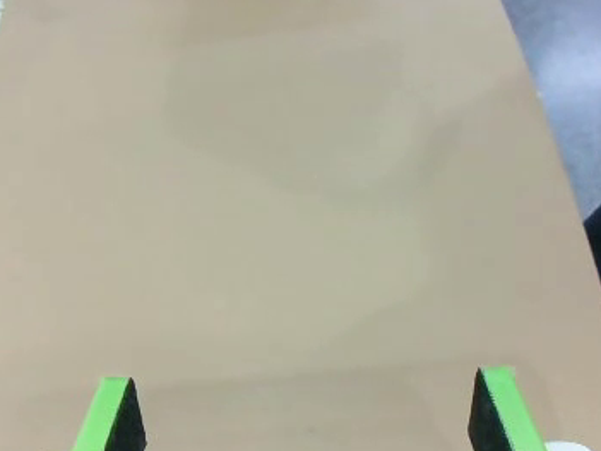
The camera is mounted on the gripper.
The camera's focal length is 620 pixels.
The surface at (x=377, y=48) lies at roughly 0.626 metres from the camera.
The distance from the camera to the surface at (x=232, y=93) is 0.610 metres.
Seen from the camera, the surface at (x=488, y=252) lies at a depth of 0.517 metres.
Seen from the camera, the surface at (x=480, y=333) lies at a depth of 0.485 metres.
